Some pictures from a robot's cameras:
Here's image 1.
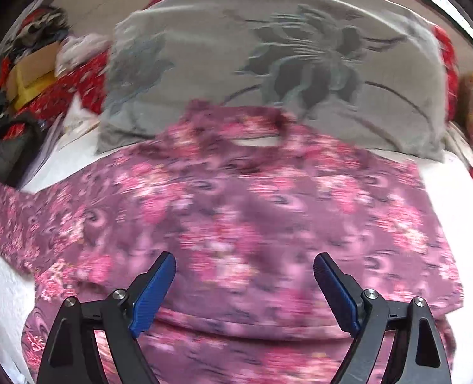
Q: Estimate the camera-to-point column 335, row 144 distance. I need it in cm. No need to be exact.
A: 20
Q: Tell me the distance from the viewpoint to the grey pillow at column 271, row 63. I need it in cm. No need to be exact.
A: 20
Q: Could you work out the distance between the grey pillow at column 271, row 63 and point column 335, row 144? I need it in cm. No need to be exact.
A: 12
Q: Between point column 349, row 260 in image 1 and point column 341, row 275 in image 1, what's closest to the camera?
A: point column 341, row 275 in image 1
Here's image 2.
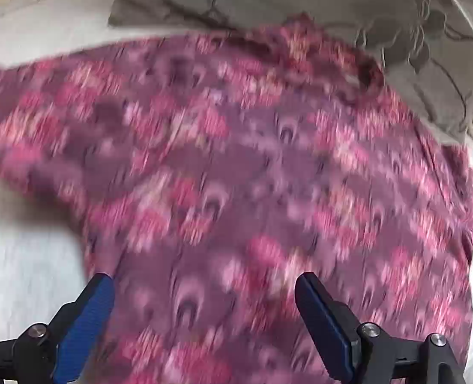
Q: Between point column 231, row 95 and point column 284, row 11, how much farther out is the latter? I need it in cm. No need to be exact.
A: 4
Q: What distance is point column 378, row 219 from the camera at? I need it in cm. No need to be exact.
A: 20
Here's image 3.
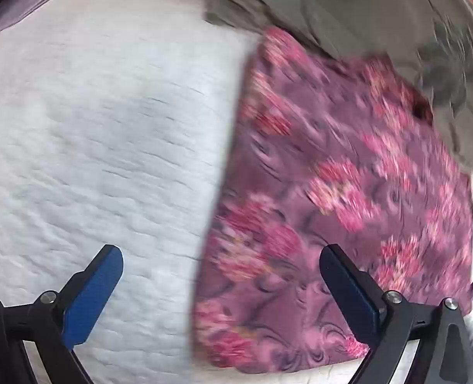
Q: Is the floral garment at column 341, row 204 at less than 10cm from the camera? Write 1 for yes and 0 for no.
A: 0
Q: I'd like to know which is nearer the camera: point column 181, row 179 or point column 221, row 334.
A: point column 221, row 334
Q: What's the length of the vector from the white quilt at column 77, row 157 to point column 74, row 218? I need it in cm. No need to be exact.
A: 4
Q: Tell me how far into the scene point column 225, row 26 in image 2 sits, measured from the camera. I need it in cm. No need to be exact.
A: 24
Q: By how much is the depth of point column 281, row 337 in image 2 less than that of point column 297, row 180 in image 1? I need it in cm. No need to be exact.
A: 4
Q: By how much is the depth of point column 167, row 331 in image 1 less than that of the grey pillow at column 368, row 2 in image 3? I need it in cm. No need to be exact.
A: 9
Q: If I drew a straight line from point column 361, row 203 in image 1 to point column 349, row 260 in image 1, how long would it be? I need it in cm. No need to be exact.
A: 6
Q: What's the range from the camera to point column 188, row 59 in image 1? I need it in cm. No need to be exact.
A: 21
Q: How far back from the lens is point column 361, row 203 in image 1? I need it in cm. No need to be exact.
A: 15
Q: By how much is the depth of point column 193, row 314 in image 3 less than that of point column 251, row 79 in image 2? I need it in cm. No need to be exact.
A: 9
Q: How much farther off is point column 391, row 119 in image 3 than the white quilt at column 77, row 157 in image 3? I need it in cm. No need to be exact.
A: 10
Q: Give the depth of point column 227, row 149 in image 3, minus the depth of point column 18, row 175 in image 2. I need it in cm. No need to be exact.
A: 5
